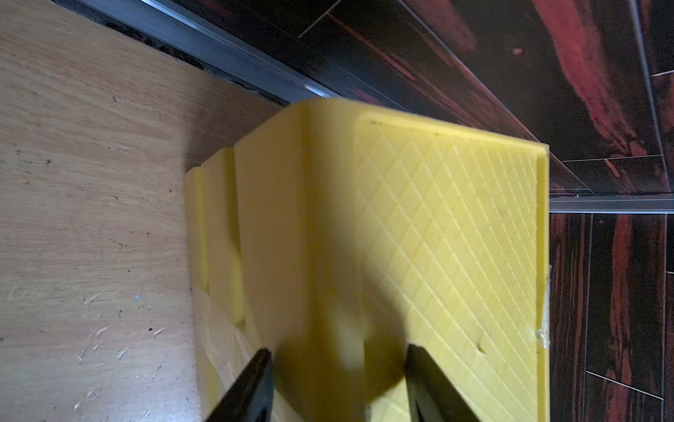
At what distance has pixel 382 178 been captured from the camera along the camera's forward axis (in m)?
0.085

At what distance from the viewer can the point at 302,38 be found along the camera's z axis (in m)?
0.266

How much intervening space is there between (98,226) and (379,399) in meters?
0.242

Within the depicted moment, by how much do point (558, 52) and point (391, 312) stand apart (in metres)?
0.277

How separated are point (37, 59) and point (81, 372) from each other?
0.219 m

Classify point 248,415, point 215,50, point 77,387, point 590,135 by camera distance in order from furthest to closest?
point 590,135
point 215,50
point 77,387
point 248,415

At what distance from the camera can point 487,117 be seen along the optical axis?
360 millimetres

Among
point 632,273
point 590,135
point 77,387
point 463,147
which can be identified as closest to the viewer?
point 463,147

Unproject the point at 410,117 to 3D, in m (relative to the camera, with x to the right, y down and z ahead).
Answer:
(0.026, -0.031, 0.094)

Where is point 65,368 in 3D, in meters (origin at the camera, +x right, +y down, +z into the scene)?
(-0.204, 0.110, 0.197)

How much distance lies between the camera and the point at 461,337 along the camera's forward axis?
0.112 metres

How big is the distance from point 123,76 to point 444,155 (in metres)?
0.260

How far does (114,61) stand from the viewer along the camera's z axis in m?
0.214

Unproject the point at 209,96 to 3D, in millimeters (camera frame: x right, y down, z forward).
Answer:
(-125, -104, 257)

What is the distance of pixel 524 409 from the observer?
15.3cm

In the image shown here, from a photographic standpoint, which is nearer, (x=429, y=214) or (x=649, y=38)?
(x=429, y=214)

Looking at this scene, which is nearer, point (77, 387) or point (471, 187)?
point (471, 187)

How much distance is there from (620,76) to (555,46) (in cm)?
8.2

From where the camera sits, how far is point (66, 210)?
0.646 feet

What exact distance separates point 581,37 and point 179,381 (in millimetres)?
440

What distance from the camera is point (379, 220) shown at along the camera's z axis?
8.4 centimetres

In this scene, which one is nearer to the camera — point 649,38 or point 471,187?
point 471,187

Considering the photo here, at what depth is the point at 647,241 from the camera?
0.602 m
